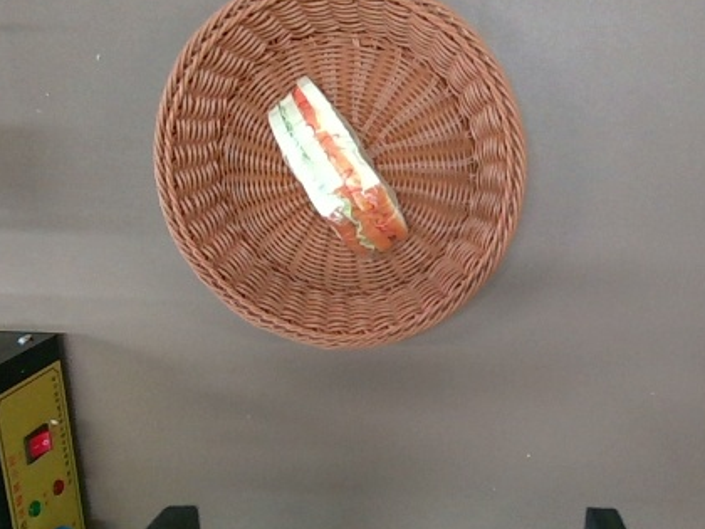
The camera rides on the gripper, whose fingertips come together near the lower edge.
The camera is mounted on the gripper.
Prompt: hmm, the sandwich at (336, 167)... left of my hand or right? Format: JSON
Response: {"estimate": "left"}

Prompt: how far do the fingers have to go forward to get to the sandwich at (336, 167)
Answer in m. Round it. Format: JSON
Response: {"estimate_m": 0.32}

